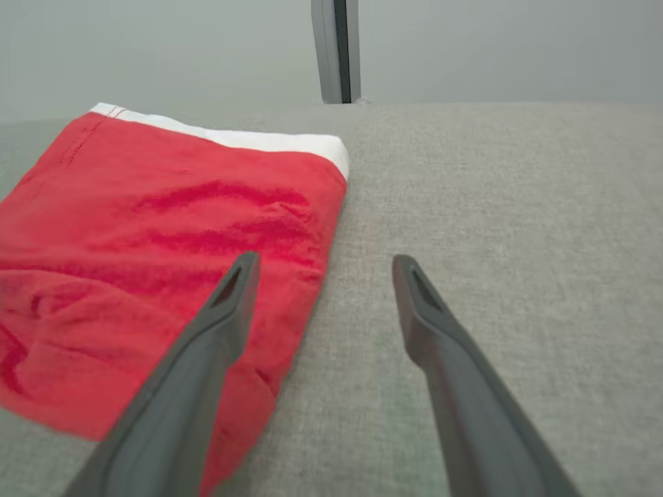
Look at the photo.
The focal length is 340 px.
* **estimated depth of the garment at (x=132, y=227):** 6 in
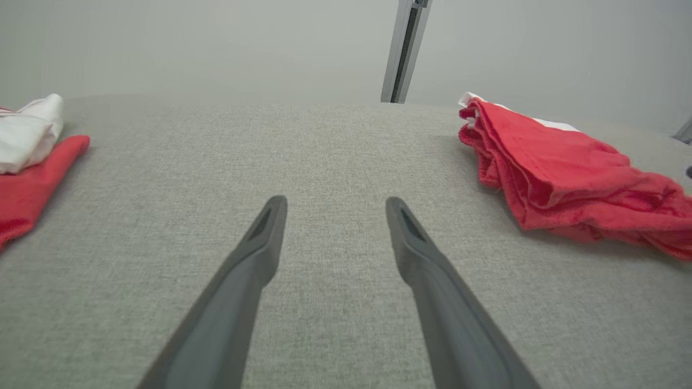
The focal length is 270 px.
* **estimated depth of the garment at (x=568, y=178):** 7 in
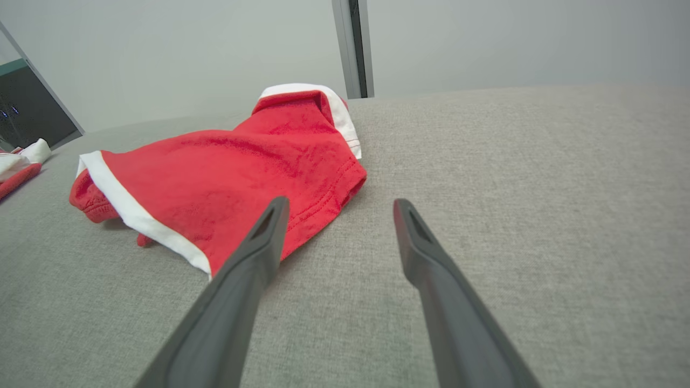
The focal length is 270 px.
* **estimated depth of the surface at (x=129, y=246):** 8 in
